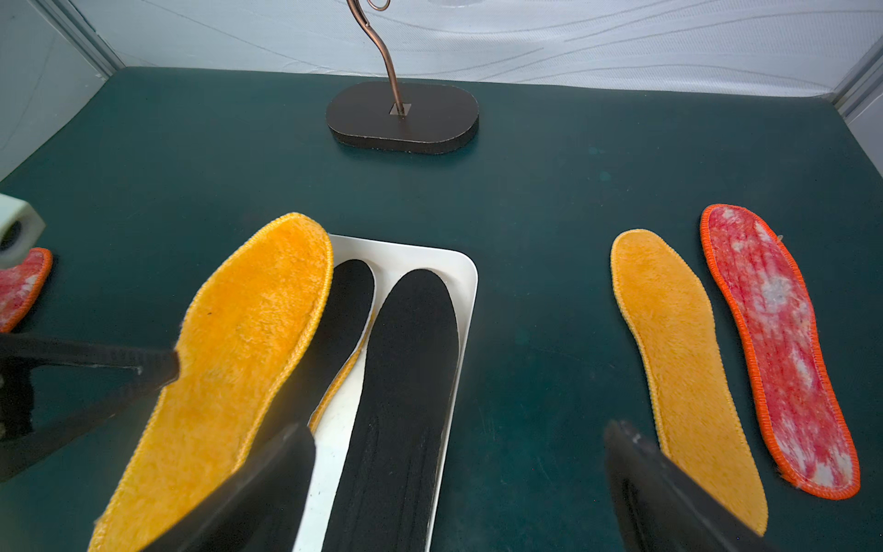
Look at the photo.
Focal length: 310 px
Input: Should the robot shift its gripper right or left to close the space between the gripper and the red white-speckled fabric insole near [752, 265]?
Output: Right
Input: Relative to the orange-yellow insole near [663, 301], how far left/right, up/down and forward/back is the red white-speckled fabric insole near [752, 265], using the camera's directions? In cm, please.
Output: 9.5 cm to the right, 3.2 cm up, 1.1 cm forward
